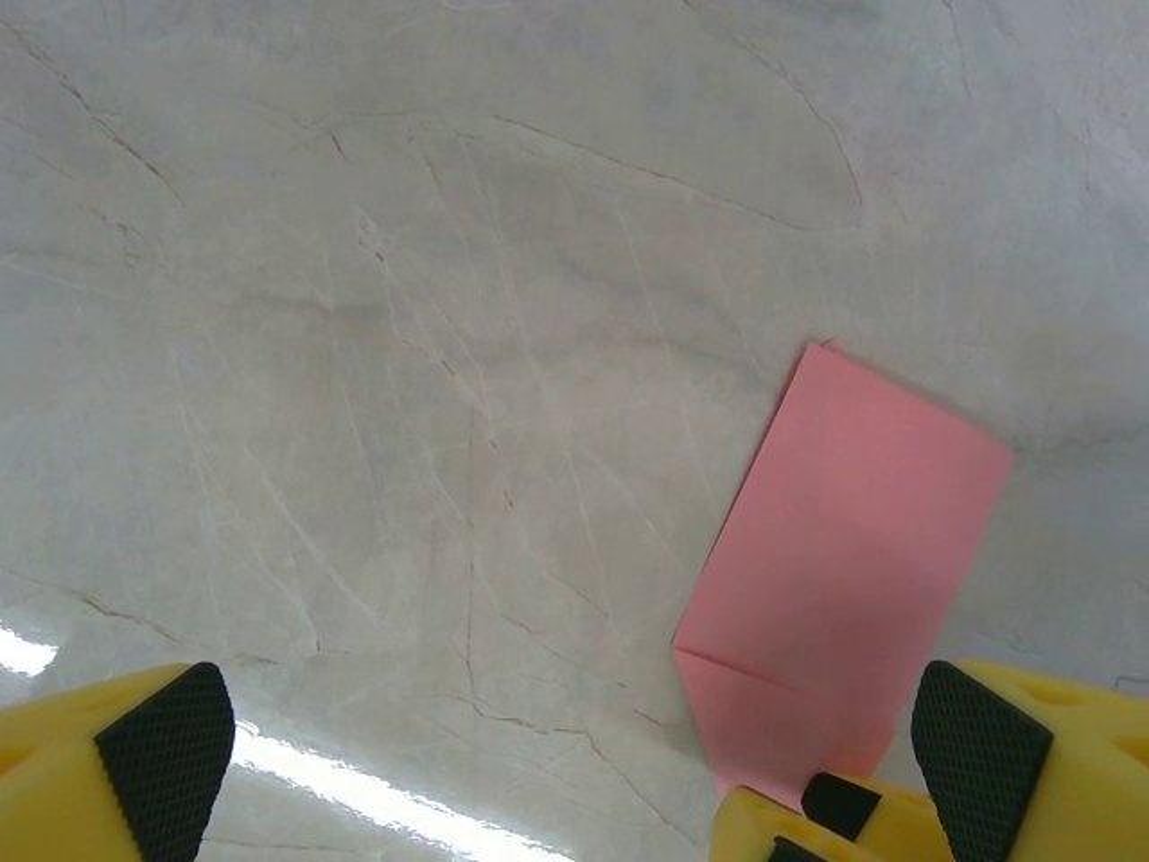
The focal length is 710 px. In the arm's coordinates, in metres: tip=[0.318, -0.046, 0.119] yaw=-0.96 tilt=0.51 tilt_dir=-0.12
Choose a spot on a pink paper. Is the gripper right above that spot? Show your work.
Pink paper: pixel (835, 566)
Spot straight below the gripper: (433, 535)
Offset right in the picture ≈ 0.131 m
Offset up in the picture ≈ -0.021 m
Picture right, in the arm's axes = (cos(yaw), sin(yaw)) = (cos(-0.96), sin(-0.96)) = (0.574, -0.819)
Picture up, in the arm's axes = (-sin(yaw), cos(yaw)) = (0.819, 0.574)
Move = offset right × picture right + offset up × picture up = 0.131 × (0.574, -0.819) + (-0.021) × (0.819, 0.574) = (0.058, -0.119) m
Target = tip + move = (0.318, -0.046) + (0.058, -0.119) = (0.376, -0.165) m
Distance to move = √(0.058² + (-0.119)²) = 0.132 m
Lined up (within 0.02 m)? 0.132 ≥ 0.02, so no
